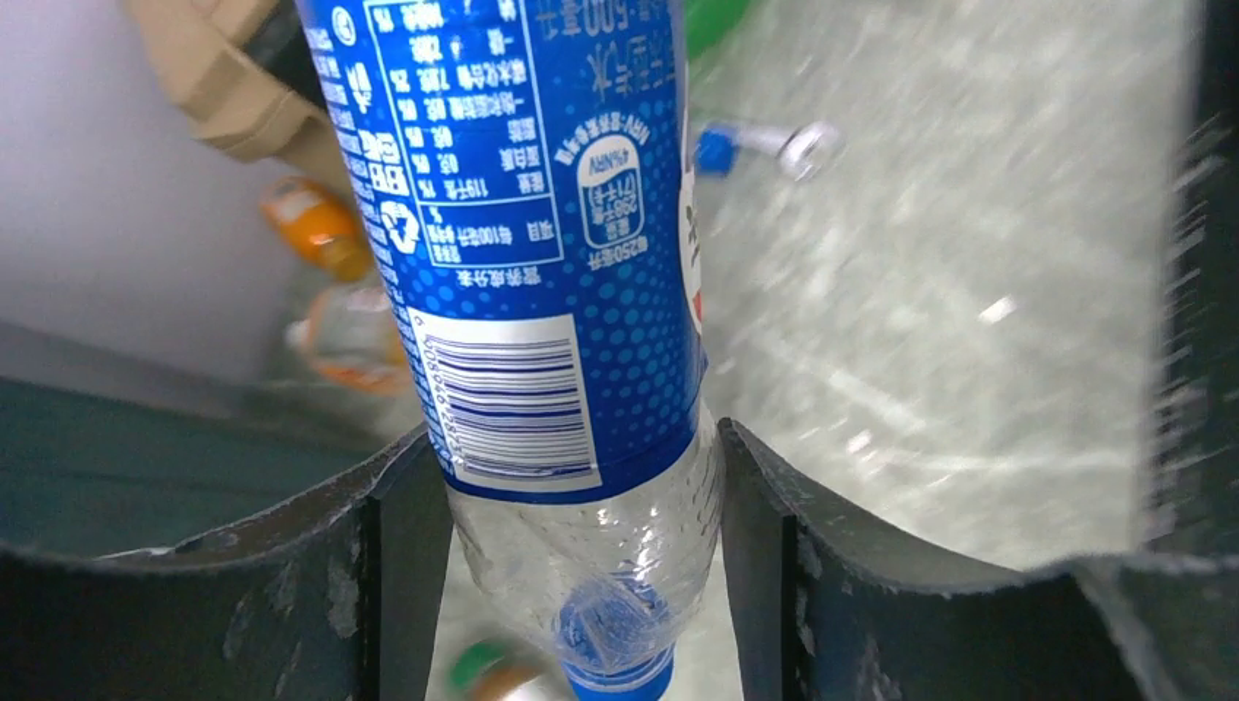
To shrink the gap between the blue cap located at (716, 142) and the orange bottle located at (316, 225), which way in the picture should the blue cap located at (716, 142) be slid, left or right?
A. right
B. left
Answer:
B.
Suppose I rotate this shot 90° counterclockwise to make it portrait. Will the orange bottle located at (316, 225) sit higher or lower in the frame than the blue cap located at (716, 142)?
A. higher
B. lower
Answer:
B.
